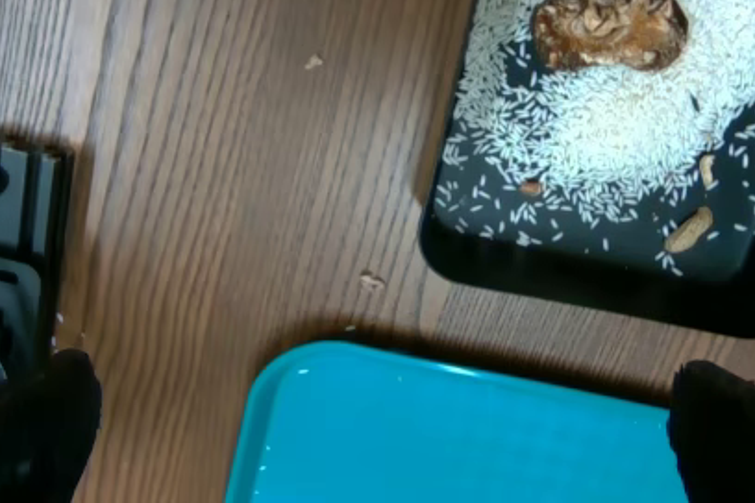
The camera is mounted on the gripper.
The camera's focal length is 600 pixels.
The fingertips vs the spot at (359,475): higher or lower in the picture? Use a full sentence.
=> In the picture, the fingertips appear higher than the spot at (359,475).
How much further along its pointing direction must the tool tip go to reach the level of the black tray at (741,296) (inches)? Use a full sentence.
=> The fingertips would draw even with the black tray after a forward move of 7.0 in.
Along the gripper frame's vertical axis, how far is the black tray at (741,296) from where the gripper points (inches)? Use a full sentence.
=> The gripper's vertical error to the black tray at (741,296), expressed in its own frame, is 4.7 in down.
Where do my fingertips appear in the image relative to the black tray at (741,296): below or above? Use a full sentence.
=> The fingertips appear below the black tray at (741,296) in the image.
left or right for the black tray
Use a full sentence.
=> The side of the gripper that the black tray is on is the right.
